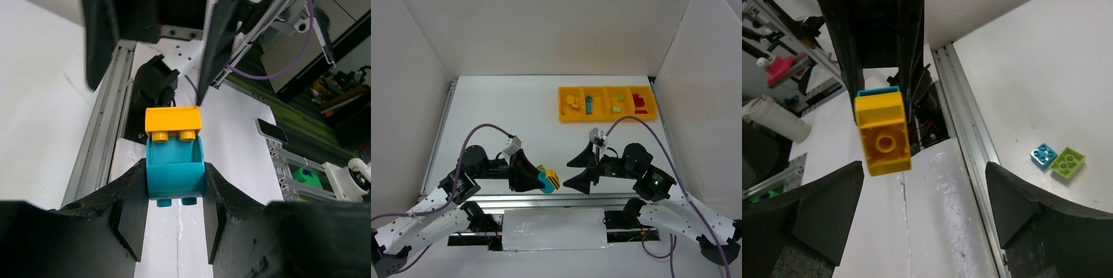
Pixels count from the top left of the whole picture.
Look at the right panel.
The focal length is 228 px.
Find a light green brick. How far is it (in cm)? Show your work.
Position in the image: (1067, 161)
Edges: (1058, 174), (1077, 152)
Apparent span = sqrt((1077 - 1058)^2 + (174 - 152)^2) = 29 px
True span: about 4.6 cm
Depth = focal length * true span / apparent span = 228 * 4.6 / 29 = 36.2 cm
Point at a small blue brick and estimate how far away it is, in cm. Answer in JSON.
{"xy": [1044, 155], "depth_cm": 38.6}
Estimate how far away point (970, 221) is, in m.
0.400
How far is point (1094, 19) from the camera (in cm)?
50.0
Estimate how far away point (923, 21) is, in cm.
20.0
